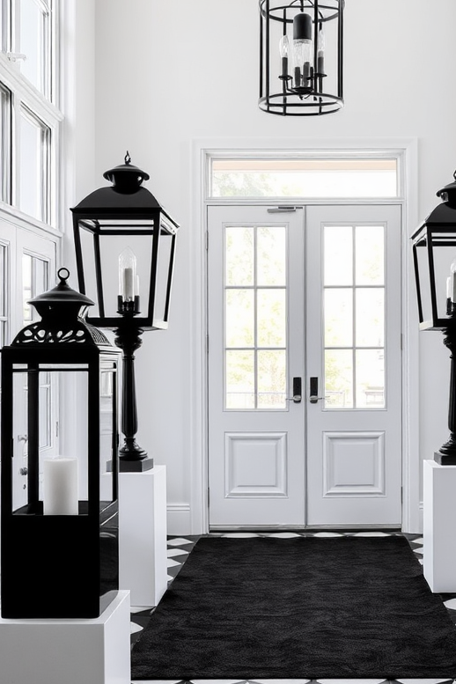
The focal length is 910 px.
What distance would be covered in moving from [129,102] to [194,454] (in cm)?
249

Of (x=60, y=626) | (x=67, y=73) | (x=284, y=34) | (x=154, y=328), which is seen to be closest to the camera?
(x=60, y=626)

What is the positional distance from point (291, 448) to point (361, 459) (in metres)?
0.50

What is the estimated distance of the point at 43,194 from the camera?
570 cm

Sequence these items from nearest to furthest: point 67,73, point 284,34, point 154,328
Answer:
1. point 284,34
2. point 154,328
3. point 67,73

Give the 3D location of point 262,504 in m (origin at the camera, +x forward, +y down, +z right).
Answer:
(6.42, 1.15, 0.25)

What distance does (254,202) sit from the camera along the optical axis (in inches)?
252

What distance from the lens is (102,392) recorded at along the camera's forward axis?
283cm

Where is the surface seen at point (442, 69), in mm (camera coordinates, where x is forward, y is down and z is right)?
(6240, -1896, 1493)

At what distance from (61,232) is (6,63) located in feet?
4.31

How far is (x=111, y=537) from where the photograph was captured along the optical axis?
2.77 m

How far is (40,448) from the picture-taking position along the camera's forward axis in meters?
5.03

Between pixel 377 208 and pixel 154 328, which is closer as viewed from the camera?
pixel 154 328

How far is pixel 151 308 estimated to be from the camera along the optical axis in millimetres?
4567

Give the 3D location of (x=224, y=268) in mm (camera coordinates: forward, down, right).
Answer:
(6451, -516, -24)

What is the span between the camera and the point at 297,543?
599cm

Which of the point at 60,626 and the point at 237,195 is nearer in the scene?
the point at 60,626

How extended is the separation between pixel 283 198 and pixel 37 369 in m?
3.95

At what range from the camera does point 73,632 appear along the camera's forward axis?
2.52 metres

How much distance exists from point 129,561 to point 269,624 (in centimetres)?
82

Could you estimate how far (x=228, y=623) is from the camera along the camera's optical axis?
14.1 feet

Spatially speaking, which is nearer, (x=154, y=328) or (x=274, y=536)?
(x=154, y=328)

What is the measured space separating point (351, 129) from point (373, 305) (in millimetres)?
1230
